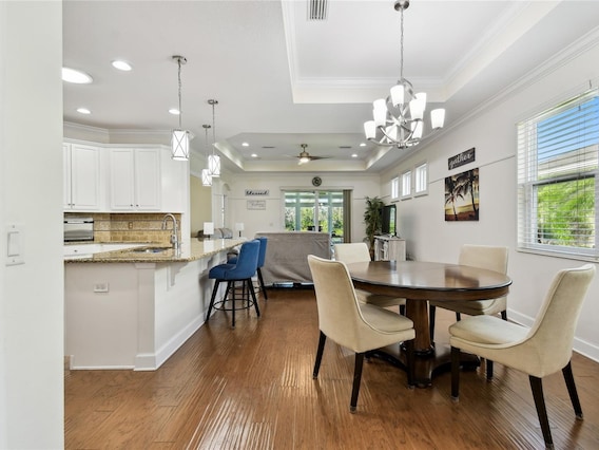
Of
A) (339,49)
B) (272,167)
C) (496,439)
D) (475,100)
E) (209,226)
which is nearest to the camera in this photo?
(496,439)

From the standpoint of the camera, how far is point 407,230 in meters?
6.41

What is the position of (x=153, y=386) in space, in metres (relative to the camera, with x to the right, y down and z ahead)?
(-1.04, 1.15, 2.10)

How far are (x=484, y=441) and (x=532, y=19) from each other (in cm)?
296

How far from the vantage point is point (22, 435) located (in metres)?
0.82

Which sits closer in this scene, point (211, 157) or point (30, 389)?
point (30, 389)

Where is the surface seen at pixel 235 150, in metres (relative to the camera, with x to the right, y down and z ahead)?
(-1.57, -1.83, 7.25)

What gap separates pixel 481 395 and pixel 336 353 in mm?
1116

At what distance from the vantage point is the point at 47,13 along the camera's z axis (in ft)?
2.96

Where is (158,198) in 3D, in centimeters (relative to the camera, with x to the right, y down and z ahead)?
(-222, -42, 465)

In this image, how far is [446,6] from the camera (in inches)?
96.0

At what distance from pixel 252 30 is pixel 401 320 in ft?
7.93

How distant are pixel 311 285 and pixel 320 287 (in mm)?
3260

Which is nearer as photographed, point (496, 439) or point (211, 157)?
point (496, 439)

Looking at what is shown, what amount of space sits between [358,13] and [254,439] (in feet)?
10.6

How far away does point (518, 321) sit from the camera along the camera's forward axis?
316cm

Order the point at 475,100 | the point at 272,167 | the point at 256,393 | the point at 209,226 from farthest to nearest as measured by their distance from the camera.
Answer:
1. the point at 272,167
2. the point at 209,226
3. the point at 475,100
4. the point at 256,393

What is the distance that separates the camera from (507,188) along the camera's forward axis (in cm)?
333

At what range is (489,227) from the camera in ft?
12.0

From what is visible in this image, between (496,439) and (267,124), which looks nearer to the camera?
(496,439)

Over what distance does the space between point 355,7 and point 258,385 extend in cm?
311

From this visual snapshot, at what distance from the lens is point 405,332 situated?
1911mm

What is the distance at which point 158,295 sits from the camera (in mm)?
2423
